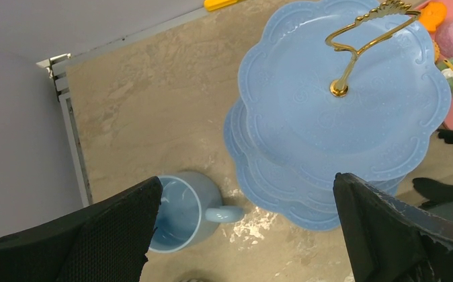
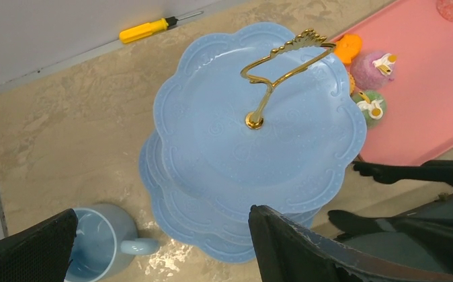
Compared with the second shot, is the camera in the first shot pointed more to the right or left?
left
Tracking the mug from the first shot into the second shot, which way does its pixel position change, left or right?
left
